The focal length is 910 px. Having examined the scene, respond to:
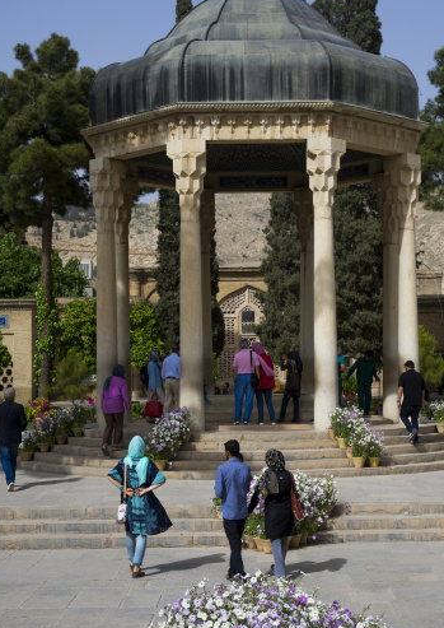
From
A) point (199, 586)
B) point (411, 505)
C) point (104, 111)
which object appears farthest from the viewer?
point (104, 111)

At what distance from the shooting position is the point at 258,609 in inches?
217

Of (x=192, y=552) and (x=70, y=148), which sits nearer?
(x=192, y=552)

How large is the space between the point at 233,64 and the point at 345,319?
67.6 ft

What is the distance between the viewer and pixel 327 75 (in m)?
15.2

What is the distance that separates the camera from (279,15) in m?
17.1

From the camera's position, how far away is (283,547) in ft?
28.0

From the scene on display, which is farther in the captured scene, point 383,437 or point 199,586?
point 383,437

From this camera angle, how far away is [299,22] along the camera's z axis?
56.1 ft

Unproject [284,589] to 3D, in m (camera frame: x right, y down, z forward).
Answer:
(0.40, 1.78, 5.84)

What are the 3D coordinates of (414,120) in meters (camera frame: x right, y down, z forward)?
(3.47, -3.48, 16.62)

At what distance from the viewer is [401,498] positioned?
11930 millimetres

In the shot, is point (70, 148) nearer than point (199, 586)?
No

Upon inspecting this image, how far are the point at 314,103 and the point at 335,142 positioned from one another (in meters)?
0.74

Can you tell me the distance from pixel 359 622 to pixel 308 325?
1458 cm

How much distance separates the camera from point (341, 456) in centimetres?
1467

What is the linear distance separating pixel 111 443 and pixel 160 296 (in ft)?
79.9

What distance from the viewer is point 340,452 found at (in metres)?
14.7

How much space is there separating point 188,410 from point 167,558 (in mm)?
5288

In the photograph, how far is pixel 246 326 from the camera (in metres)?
46.8

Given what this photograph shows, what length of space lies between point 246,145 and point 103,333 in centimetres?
483

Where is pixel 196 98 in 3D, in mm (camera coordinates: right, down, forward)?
(-415, -3532, 15290)

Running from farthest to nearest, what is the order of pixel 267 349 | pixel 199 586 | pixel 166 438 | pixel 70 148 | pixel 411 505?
pixel 267 349 > pixel 70 148 > pixel 166 438 > pixel 411 505 > pixel 199 586
